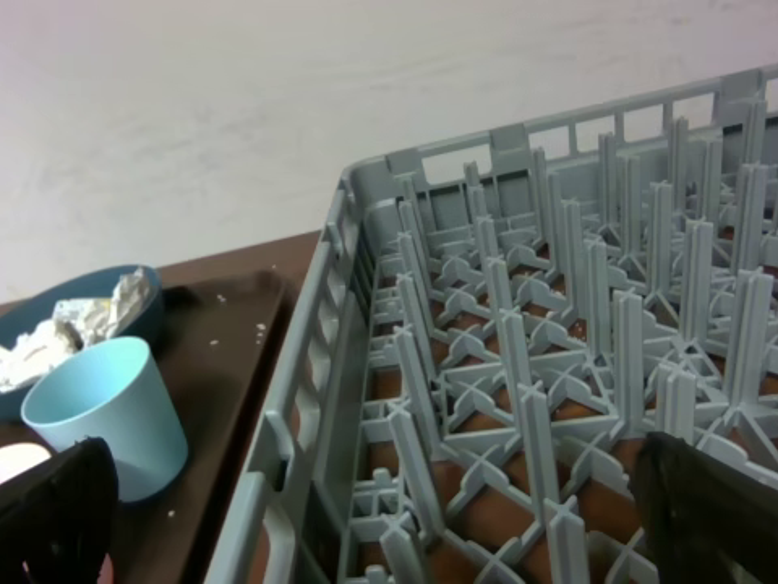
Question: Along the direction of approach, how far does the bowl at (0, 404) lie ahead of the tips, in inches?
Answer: 10.4 in

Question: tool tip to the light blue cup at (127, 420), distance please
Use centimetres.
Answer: 24.9 cm

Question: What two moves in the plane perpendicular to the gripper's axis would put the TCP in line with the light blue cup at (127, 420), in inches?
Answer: left: 5.4 in / down: 4.8 in

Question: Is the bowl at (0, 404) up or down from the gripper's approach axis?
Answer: down

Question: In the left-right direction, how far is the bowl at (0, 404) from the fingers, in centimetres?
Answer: left: 28.9 cm

